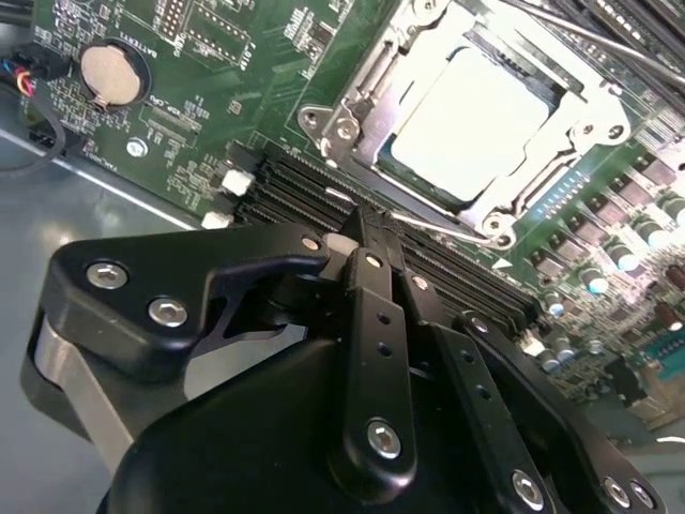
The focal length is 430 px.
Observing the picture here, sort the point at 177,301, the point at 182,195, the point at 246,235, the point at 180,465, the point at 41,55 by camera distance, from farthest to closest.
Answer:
the point at 182,195, the point at 41,55, the point at 246,235, the point at 177,301, the point at 180,465

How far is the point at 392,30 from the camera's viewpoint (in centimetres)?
13.2

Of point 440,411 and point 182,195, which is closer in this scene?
point 440,411

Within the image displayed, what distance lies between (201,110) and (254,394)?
0.121 m

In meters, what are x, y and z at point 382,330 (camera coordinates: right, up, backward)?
(0.009, -0.016, -0.088)

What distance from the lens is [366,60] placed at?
138 mm

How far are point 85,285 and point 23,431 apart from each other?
273mm

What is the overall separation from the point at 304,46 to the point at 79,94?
85mm

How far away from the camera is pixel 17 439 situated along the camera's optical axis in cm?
26.0

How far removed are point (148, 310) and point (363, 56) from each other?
0.365 feet

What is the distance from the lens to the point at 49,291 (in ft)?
0.221

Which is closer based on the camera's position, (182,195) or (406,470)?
(406,470)

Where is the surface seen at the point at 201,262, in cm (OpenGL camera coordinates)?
(-2.8, -0.2, -8.5)

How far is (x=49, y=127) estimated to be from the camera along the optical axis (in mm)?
156

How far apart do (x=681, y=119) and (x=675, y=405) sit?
13.3 cm

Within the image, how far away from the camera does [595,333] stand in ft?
0.677

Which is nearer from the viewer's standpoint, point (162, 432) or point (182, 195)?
point (162, 432)

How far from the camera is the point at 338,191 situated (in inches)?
6.65

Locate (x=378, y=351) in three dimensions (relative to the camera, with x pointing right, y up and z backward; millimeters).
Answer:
(7, -18, -81)

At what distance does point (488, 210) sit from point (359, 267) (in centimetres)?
7.7

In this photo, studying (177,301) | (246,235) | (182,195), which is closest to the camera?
(177,301)

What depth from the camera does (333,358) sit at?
83 millimetres

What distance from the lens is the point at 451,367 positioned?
0.287ft
